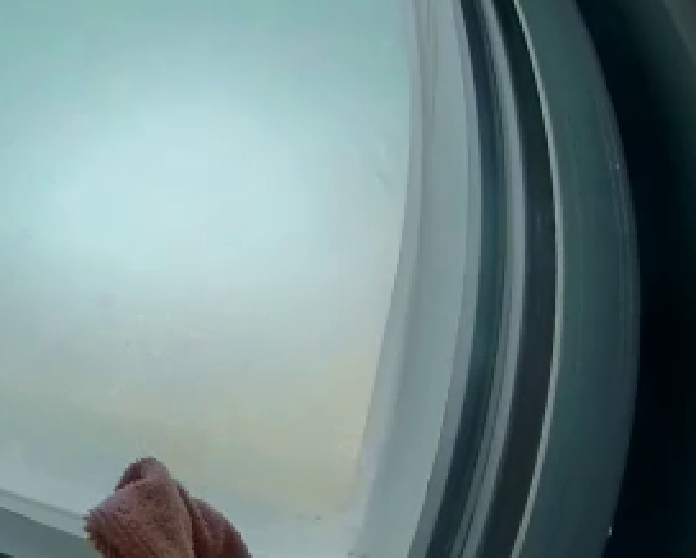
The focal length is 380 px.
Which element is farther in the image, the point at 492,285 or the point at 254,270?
the point at 254,270

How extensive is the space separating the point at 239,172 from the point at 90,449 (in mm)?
147

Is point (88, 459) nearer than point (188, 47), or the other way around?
point (88, 459)

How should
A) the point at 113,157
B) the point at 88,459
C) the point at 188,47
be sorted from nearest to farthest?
the point at 88,459 → the point at 113,157 → the point at 188,47

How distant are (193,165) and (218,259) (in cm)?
5.1

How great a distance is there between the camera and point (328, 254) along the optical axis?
18.5 cm

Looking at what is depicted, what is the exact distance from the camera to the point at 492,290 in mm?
139

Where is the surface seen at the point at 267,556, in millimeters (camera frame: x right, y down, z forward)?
(-24, 114, 135)

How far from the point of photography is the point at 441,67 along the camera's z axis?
0.206m

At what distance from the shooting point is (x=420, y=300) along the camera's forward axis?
0.585 feet

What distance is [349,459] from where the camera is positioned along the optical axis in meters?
0.160

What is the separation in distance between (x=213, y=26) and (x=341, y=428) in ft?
0.745

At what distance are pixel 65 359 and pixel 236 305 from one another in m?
0.082

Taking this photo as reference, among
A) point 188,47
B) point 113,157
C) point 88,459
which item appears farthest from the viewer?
point 188,47

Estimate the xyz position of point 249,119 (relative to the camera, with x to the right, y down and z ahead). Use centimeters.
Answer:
(-4.4, -8.2, 19.6)

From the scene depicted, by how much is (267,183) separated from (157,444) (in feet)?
0.429

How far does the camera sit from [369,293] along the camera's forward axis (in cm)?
18.5

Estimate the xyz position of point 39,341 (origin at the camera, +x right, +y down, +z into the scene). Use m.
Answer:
(-0.134, 0.022, 0.133)

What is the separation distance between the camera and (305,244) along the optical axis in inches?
7.20

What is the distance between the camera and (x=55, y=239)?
14.9cm

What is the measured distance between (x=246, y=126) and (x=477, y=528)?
0.191 m

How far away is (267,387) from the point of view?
0.159 metres
